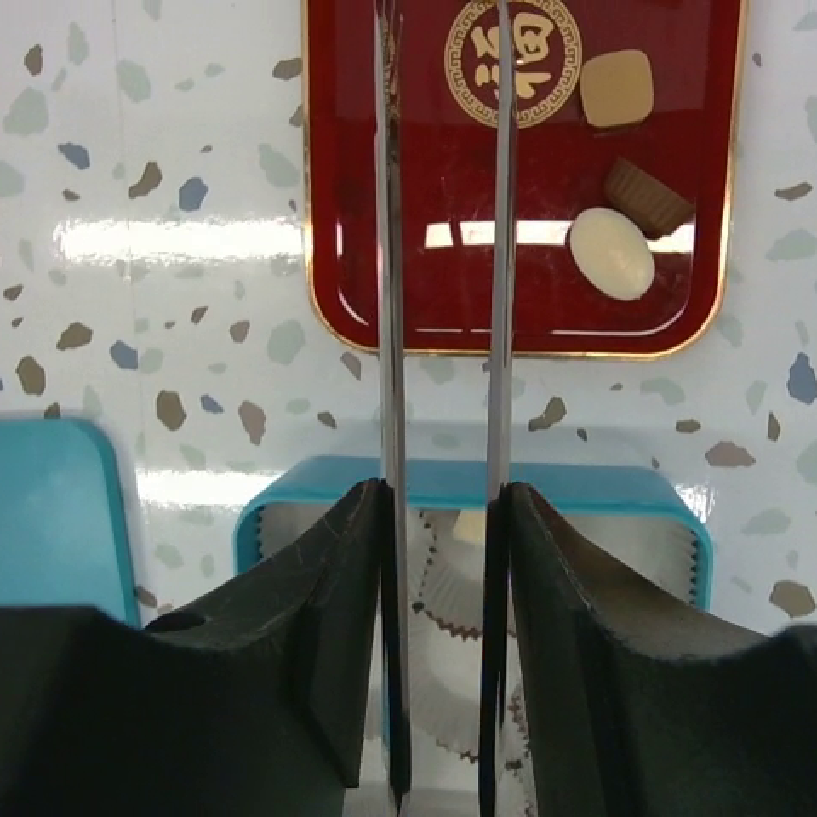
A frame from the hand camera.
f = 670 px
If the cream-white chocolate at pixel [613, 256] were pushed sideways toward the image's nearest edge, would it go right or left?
right

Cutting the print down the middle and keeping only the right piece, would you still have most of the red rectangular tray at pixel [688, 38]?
yes

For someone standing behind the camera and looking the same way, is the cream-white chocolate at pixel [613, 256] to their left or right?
right

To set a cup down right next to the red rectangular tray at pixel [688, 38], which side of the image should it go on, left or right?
right

